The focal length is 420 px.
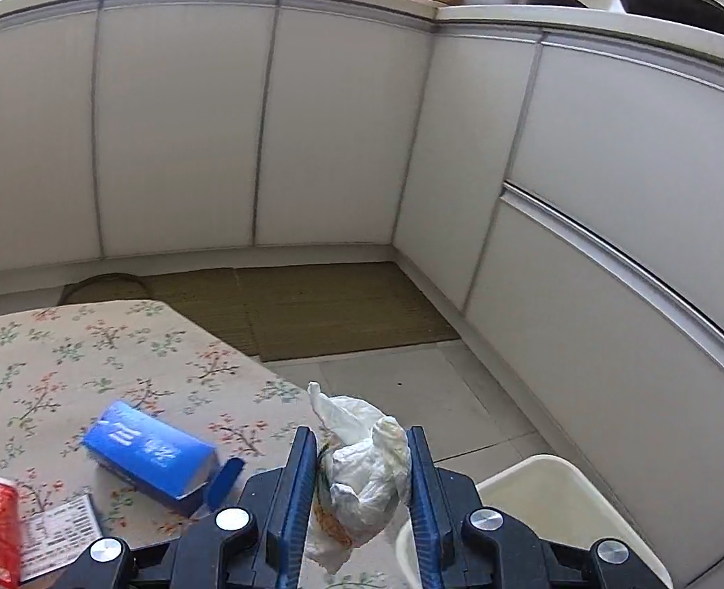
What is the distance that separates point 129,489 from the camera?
10.91 inches

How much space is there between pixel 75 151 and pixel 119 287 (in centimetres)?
37.4

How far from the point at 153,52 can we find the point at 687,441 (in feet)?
3.919

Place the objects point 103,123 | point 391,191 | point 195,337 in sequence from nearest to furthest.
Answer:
point 195,337
point 103,123
point 391,191

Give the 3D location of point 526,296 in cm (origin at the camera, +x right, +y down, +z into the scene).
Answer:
(30.7, 0.0, 74.3)

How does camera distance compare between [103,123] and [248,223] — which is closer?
[103,123]

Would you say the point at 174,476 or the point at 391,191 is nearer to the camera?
the point at 174,476

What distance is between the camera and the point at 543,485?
15.02 inches

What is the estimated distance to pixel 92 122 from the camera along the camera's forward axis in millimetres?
744

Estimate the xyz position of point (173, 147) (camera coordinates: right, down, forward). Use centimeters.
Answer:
(-43.0, -34.7, 86.0)

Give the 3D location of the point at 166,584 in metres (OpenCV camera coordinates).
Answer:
(-0.037, 0.053, 0.058)

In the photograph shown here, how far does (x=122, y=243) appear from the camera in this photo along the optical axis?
92.6 centimetres

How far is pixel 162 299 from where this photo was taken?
3.131ft

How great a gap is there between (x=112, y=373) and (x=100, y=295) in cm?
67.6

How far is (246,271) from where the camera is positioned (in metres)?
1.125

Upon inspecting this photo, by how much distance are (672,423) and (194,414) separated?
608 millimetres

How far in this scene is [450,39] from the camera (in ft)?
2.875

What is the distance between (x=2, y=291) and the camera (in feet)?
2.769

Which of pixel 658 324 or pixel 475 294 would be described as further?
pixel 475 294

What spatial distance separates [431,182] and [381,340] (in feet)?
1.358

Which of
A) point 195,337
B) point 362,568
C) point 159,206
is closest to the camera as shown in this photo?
point 362,568

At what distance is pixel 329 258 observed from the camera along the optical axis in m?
1.207

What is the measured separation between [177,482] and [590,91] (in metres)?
0.750
